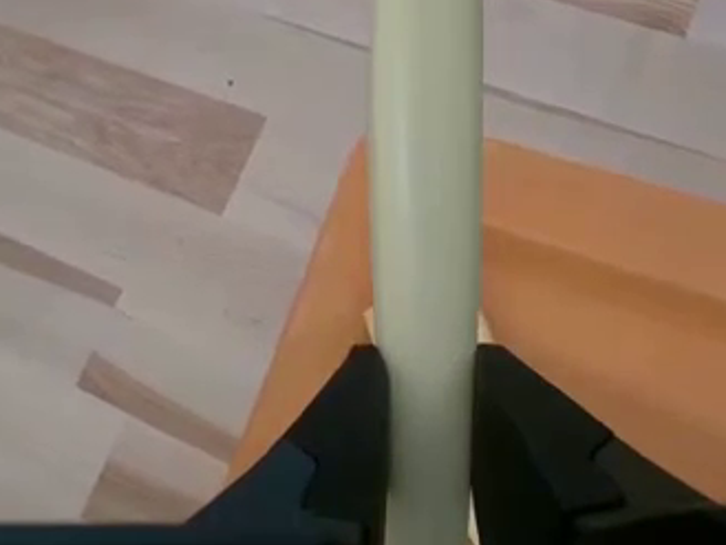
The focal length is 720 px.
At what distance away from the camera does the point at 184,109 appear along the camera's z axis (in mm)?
310

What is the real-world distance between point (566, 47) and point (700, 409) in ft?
0.48

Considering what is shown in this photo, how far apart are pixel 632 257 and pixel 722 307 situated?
35 mm

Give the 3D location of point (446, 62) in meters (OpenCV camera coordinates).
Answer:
(0.011, -0.028, 0.096)

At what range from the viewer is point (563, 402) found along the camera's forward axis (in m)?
0.08

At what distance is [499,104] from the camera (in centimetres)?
28.6

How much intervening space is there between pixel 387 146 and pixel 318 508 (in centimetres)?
5.4

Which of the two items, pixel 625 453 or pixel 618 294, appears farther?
pixel 618 294

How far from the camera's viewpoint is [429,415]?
0.10 meters

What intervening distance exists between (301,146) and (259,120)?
0.075ft

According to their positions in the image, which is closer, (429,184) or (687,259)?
(429,184)

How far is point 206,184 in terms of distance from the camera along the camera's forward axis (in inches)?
11.84

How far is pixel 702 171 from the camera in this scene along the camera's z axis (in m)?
0.27

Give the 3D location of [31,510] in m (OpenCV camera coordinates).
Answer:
(-0.133, 0.096, 0.285)

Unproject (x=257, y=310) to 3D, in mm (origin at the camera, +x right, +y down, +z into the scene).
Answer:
(-42, 15, 286)

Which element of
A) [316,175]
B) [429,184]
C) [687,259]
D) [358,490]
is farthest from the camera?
[316,175]

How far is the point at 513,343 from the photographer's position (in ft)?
0.88

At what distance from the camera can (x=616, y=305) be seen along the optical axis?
0.26 metres

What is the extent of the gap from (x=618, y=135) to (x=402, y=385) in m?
0.21

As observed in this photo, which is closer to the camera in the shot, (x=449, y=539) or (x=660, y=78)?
(x=449, y=539)

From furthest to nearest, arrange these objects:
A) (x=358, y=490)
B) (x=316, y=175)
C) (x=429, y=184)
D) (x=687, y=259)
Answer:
(x=316, y=175)
(x=687, y=259)
(x=429, y=184)
(x=358, y=490)

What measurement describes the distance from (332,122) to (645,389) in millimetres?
159

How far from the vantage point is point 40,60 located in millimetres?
327
